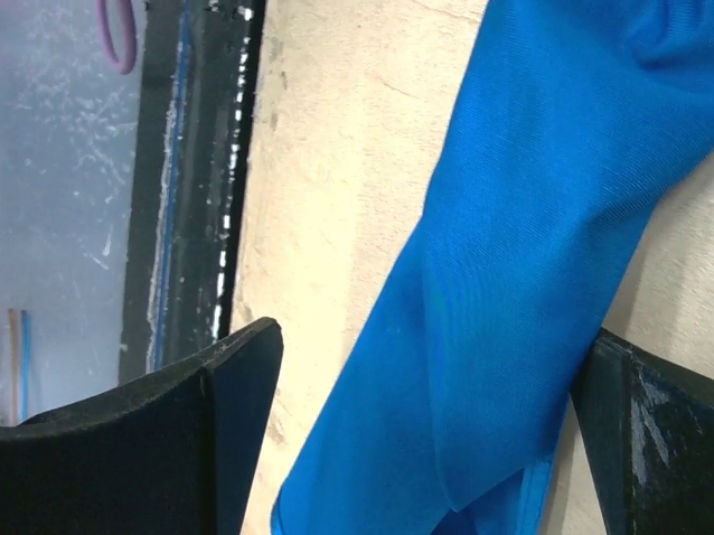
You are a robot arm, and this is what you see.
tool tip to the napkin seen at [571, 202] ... 0.058 m
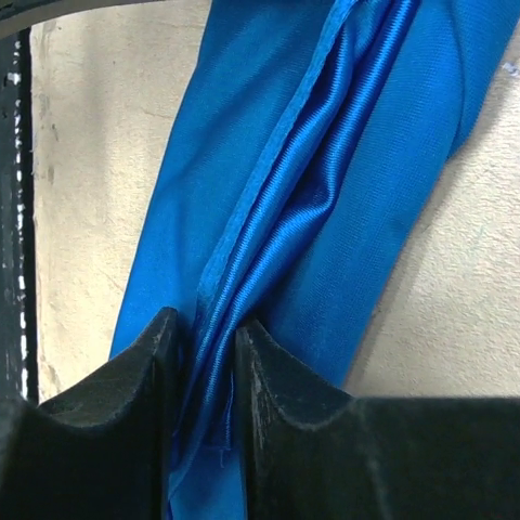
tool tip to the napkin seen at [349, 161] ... 0.064 m
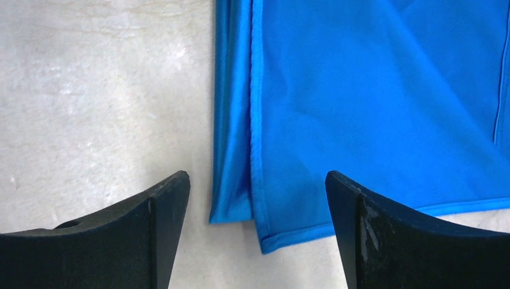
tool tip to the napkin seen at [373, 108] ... 0.093 m
